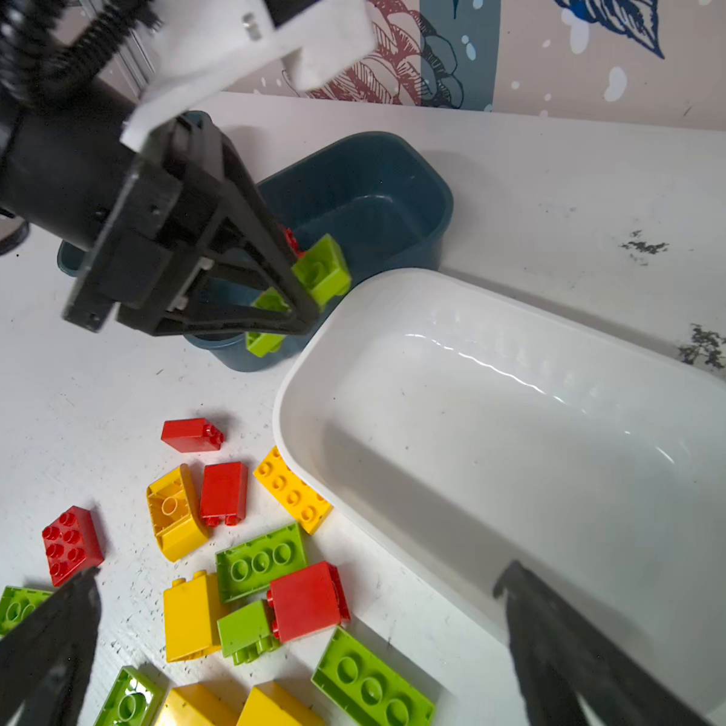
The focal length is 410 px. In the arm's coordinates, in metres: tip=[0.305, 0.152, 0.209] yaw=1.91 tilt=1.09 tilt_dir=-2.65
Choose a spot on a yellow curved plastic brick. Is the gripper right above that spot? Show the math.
Yellow curved plastic brick: pixel (194, 608)
Where the gripper would land: (393, 628)
Error right in the picture ≈ -0.121 m
Error up in the picture ≈ 0.011 m
Picture right, in the arm's axes = (cos(yaw), sin(yaw)) = (cos(1.91), sin(1.91)) = (-0.333, 0.943)
Picture up, in the arm's axes = (-sin(yaw), cos(yaw)) = (-0.943, -0.333)
Move = error right · picture right + error up · picture up = -0.121 · (-0.333, 0.943) + 0.011 · (-0.943, -0.333) = (0.030, -0.118) m
New position = tip + move = (0.305, 0.152) + (0.030, -0.118) = (0.335, 0.034) m
Length of the move = √(0.030² + (-0.118)²) = 0.122 m
Lined up (within 0.02 m)? 0.122 ≥ 0.02, so no
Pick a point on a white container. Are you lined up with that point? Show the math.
White container: pixel (501, 437)
Where the gripper would land: (393, 628)
Error right in the picture ≈ 0.088 m
Error up in the picture ≈ 0.103 m
Picture right, in the arm's axes = (cos(yaw), sin(yaw)) = (cos(1.91), sin(1.91)) = (-0.333, 0.943)
Picture up, in the arm's axes = (-sin(yaw), cos(yaw)) = (-0.943, -0.333)
Move = error right · picture right + error up · picture up = 0.088 · (-0.333, 0.943) + 0.103 · (-0.943, -0.333) = (-0.126, 0.049) m
New position = tip + move = (0.305, 0.152) + (-0.126, 0.049) = (0.179, 0.201) m
Length of the move = √((-0.126)² + 0.049²) = 0.135 m
Lined up (within 0.02 m)? 0.135 ≥ 0.02, so no
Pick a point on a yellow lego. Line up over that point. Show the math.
Yellow lego: pixel (303, 503)
Where the gripper would land: (393, 628)
Error right in the picture ≈ -0.054 m
Error up in the picture ≈ 0.072 m
Picture right, in the arm's axes = (cos(yaw), sin(yaw)) = (cos(1.91), sin(1.91)) = (-0.333, 0.943)
Picture up, in the arm's axes = (-sin(yaw), cos(yaw)) = (-0.943, -0.333)
Move = error right · picture right + error up · picture up = -0.054 · (-0.333, 0.943) + 0.072 · (-0.943, -0.333) = (-0.050, -0.075) m
New position = tip + move = (0.305, 0.152) + (-0.050, -0.075) = (0.255, 0.077) m
Length of the move = √((-0.050)² + (-0.075)²) = 0.090 m
Already lined up (within 0.02 m)? 0.090 ≥ 0.02, so no
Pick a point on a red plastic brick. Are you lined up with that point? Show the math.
Red plastic brick: pixel (69, 535)
Where the gripper would land: (393, 628)
Error right in the picture ≈ -0.248 m
Error up in the picture ≈ 0.064 m
Picture right, in the arm's axes = (cos(yaw), sin(yaw)) = (cos(1.91), sin(1.91)) = (-0.333, 0.943)
Picture up, in the arm's axes = (-sin(yaw), cos(yaw)) = (-0.943, -0.333)
Move = error right · picture right + error up · picture up = -0.248 · (-0.333, 0.943) + 0.064 · (-0.943, -0.333) = (0.022, -0.255) m
New position = tip + move = (0.305, 0.152) + (0.022, -0.255) = (0.327, -0.103) m
Length of the move = √(0.022² + (-0.255)²) = 0.256 m
Lined up (within 0.02 m)? 0.256 ≥ 0.02, so no
